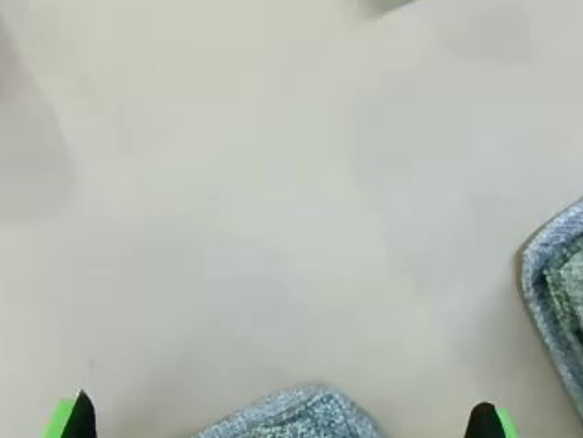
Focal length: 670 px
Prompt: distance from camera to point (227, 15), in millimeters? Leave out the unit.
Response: 260

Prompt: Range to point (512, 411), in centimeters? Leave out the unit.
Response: 23.1

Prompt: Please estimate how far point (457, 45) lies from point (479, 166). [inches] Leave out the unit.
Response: 1.9

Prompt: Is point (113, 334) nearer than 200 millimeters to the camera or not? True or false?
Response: False

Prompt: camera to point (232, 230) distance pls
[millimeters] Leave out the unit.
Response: 247

